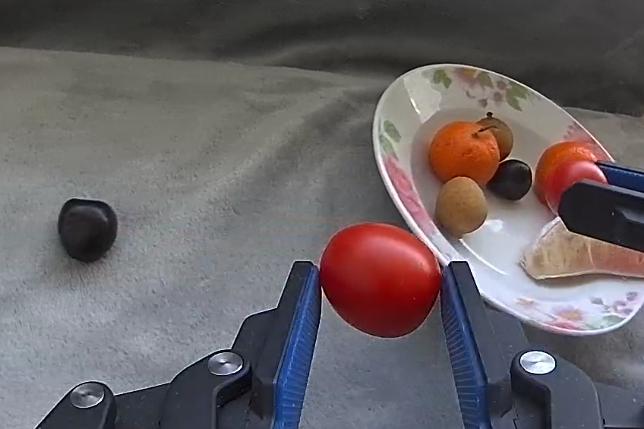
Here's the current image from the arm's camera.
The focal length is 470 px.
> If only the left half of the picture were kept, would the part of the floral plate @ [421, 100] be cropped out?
yes
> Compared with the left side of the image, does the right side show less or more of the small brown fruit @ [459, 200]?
more
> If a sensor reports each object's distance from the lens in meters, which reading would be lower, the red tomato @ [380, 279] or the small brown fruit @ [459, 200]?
the red tomato
